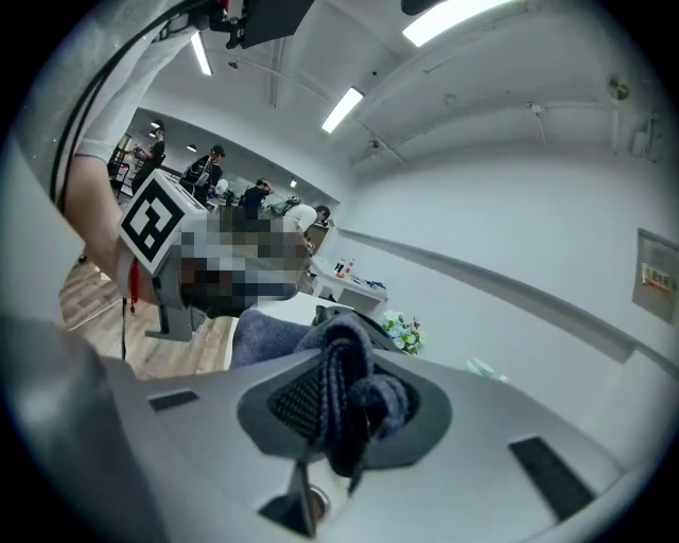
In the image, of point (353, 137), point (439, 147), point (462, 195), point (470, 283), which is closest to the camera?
point (470, 283)

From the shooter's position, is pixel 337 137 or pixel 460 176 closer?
pixel 460 176

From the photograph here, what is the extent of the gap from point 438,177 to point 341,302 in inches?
103.53

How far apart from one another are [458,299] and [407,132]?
9.166ft

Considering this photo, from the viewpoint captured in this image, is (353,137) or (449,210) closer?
(449,210)

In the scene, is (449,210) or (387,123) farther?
(387,123)

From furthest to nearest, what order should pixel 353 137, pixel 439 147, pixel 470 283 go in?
pixel 353 137, pixel 439 147, pixel 470 283

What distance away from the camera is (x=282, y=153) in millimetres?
3340

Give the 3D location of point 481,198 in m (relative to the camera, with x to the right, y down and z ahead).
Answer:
(1.474, -0.753, 1.331)

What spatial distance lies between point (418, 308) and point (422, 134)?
2429mm

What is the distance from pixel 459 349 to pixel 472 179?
1.878 meters

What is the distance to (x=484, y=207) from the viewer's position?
1.287 m

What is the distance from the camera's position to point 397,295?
202.5 cm

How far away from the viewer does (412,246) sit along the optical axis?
1984mm

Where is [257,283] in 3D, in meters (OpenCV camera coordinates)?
(-0.078, 0.013, 0.133)

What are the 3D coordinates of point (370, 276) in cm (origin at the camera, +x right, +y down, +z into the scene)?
(43.8, 12.5, 259.8)

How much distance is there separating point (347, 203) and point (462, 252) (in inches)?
140.24

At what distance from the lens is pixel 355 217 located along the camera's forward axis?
11.806 ft

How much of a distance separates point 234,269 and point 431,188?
2571mm

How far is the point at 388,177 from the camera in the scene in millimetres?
3016

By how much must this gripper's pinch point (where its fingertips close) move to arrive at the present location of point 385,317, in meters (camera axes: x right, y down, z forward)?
(0.151, 0.117, 0.426)

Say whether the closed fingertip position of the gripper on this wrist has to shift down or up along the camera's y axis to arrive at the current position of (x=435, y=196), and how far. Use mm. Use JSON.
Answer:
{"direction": "up", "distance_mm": 1026}

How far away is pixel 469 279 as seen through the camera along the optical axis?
1.335 metres

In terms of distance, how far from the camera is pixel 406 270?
203.6cm

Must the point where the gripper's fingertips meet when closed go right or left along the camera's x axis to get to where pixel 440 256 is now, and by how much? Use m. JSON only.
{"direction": "right", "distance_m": 1.073}

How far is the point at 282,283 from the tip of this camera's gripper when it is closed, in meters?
0.080

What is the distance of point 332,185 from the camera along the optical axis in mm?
4056
